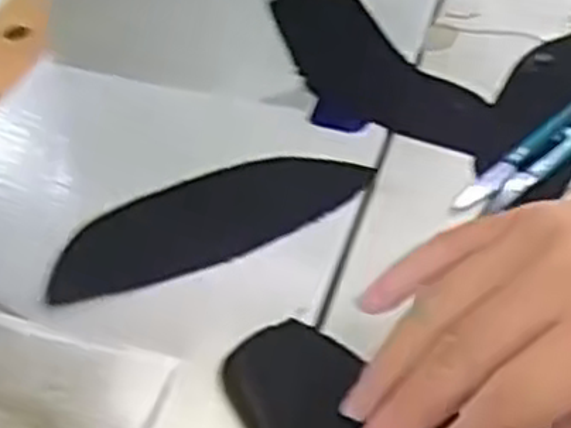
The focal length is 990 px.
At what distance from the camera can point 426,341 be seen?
0.297 meters

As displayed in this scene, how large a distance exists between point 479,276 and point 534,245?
0.062 feet

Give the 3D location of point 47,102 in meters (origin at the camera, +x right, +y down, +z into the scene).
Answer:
(-0.114, -0.054, 0.472)

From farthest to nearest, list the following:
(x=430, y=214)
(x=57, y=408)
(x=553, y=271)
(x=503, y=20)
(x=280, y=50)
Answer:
1. (x=503, y=20)
2. (x=280, y=50)
3. (x=430, y=214)
4. (x=57, y=408)
5. (x=553, y=271)

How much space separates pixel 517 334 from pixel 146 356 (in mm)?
135

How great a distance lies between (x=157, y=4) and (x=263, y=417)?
0.659 feet

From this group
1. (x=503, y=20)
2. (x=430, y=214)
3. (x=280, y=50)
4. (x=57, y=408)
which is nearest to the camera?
(x=57, y=408)

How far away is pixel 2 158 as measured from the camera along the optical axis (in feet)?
1.486

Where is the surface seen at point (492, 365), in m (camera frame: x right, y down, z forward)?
(0.059, 0.043, 0.281)

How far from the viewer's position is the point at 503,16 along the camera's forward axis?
505 mm

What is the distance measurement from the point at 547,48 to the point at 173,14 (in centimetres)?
18.7

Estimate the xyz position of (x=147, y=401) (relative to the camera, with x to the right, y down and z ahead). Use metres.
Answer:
(-0.046, 0.063, 0.335)

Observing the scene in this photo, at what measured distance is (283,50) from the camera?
17.75 inches

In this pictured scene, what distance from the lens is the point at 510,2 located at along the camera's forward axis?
0.517 metres

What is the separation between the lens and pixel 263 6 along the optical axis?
0.432 m

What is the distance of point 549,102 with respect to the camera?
0.445 metres

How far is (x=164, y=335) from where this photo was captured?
14.10 inches

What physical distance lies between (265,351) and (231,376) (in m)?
0.015

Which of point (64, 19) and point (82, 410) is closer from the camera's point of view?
point (82, 410)

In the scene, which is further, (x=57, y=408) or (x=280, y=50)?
(x=280, y=50)

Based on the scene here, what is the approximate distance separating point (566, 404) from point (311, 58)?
0.777 ft

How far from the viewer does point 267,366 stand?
34.5 centimetres

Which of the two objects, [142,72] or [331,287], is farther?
[142,72]
